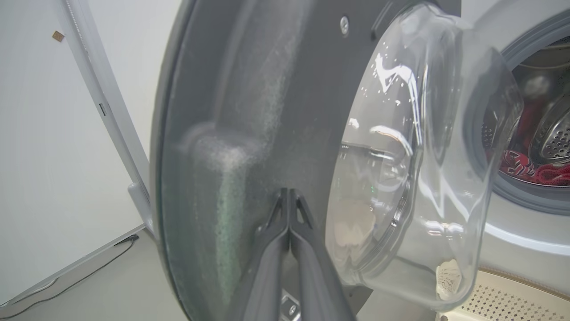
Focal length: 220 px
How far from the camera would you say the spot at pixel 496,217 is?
0.392 metres

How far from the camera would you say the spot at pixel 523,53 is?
0.276 metres

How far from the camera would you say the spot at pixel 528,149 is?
0.354 metres

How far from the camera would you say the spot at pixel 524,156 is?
0.358 metres

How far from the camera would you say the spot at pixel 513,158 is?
0.369 metres

